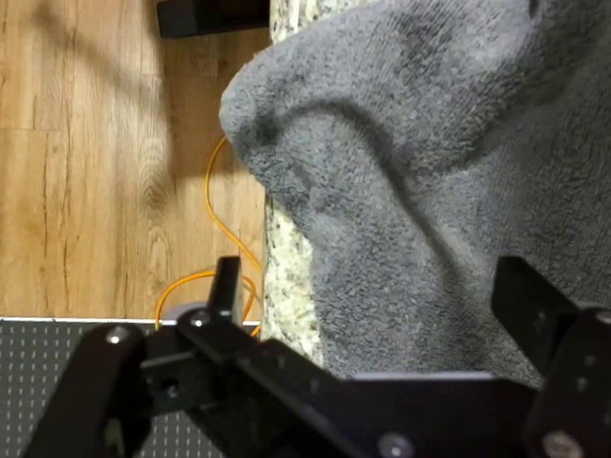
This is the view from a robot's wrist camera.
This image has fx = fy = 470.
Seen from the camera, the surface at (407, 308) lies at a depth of 200 mm.
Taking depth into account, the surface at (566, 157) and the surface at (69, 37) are 1141 mm apart.
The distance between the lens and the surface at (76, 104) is 1053 mm.
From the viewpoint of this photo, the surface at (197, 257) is 1091 mm away.
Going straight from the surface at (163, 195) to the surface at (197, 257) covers 166 mm.
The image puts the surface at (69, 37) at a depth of 1052 mm.
